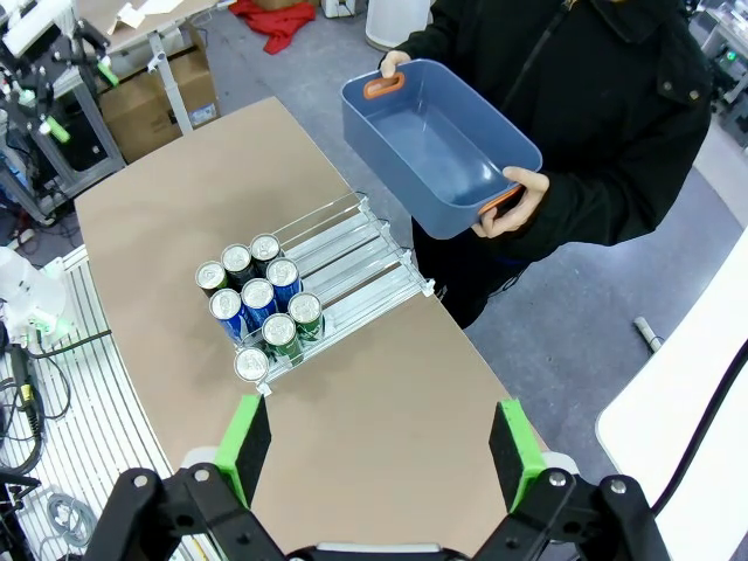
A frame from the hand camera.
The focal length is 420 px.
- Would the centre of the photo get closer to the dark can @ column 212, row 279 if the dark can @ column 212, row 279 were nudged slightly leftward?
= no
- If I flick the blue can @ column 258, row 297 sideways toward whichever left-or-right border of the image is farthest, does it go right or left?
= right
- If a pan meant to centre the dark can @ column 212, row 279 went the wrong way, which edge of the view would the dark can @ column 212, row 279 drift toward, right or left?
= left
